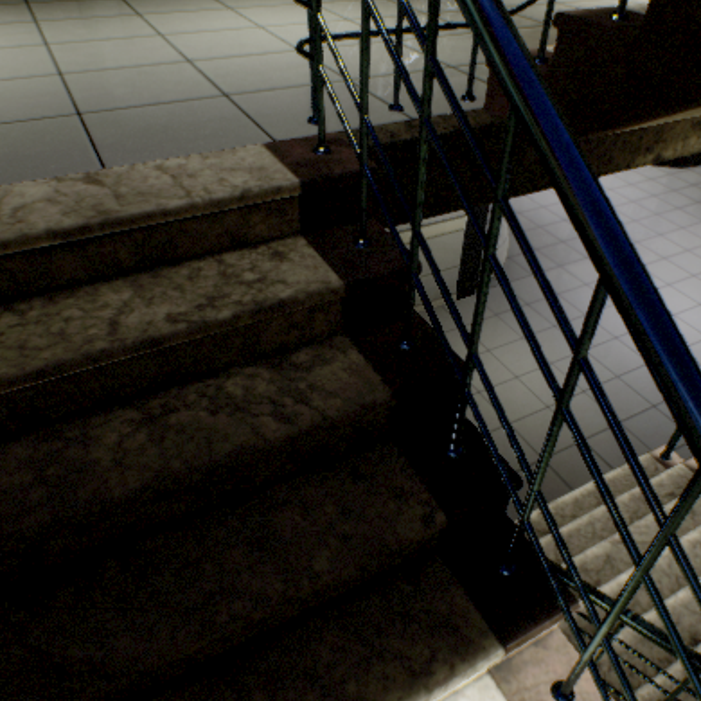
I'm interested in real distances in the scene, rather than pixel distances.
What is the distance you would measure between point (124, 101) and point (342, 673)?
6.40 feet

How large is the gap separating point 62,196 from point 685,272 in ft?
27.0

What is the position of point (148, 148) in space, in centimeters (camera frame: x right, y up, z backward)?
(-60, 60, -176)

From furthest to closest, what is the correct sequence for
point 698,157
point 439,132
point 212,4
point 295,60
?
point 698,157 → point 212,4 → point 295,60 → point 439,132

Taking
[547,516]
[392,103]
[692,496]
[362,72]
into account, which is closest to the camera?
[692,496]

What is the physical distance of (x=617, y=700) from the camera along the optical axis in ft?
9.60

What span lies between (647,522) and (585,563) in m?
0.66

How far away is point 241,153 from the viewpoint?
174 centimetres

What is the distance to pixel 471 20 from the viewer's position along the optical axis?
95cm

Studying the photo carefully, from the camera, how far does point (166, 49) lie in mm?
2640

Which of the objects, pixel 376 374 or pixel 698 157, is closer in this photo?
pixel 376 374

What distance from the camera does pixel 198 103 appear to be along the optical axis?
208 cm

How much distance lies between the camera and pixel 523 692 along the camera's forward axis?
4.57ft

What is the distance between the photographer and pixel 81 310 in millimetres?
1434

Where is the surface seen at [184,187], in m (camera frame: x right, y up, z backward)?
(-0.44, 0.43, -1.55)

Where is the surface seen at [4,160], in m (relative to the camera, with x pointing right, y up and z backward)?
(-0.97, 0.53, -1.68)

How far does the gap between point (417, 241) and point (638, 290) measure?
63 cm

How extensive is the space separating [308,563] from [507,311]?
6.16 m

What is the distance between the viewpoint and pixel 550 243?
829cm

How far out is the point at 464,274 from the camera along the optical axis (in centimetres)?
699

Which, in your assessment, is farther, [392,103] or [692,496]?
[392,103]

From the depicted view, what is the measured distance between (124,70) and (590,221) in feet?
7.15
